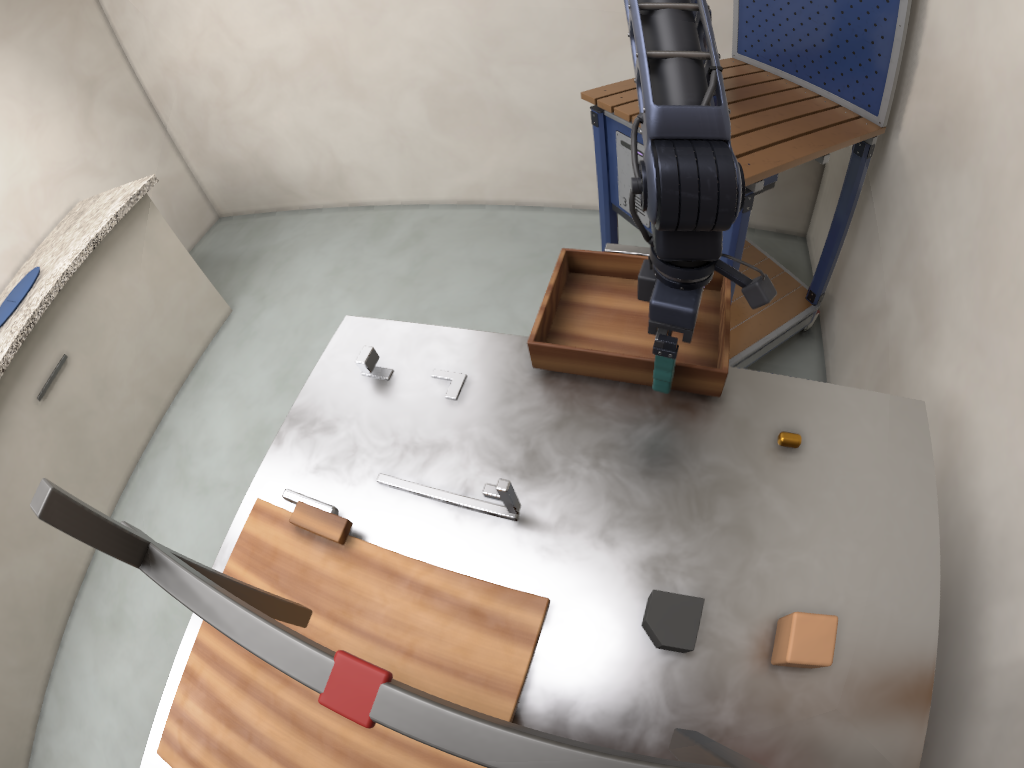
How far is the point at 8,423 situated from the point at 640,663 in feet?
7.101

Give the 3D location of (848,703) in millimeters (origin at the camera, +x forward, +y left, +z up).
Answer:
(322, -338, -320)

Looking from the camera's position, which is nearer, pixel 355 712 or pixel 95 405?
pixel 355 712

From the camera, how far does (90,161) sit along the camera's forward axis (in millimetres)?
1849

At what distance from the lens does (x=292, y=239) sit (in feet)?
8.151

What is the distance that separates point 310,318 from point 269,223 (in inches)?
45.45

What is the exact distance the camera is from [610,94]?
1.061 metres

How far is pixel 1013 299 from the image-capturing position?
45.1 cm

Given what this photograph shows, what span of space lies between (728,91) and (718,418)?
99.0cm

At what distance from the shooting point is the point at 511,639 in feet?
1.389

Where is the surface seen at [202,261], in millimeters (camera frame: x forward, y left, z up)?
(2625, 2024, 801)

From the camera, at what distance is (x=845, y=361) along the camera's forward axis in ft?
4.101

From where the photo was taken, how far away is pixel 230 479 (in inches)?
63.28

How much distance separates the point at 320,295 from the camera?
2.118m

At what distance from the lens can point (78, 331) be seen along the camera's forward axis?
138.8cm

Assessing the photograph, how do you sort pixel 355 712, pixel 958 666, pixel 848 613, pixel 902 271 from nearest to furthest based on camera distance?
pixel 355 712 → pixel 848 613 → pixel 958 666 → pixel 902 271

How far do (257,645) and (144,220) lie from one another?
87.99 inches

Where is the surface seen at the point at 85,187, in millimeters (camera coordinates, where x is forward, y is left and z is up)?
(1872, 2517, 1160)

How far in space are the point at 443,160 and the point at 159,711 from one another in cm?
228.8

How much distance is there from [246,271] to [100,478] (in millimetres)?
1396

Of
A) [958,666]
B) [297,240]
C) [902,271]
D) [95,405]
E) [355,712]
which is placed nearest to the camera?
[355,712]

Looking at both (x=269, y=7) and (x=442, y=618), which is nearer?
(x=442, y=618)

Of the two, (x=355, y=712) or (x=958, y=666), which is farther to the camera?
(x=958, y=666)
